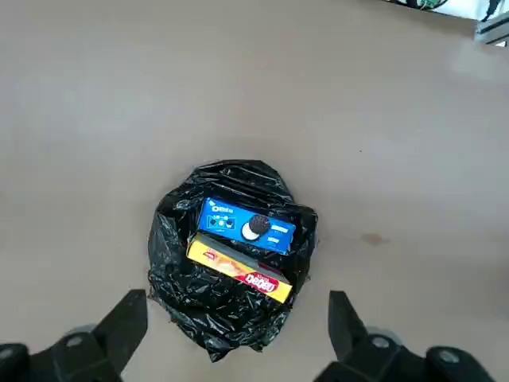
Prompt: For a 9 inches opening, is the black bag at (221, 313) narrow enough?
Response: No

Prompt: Work out how far the black bag at (221, 313) is from the camera's viewpoint. Give it in inches.
Response: 25.0 inches

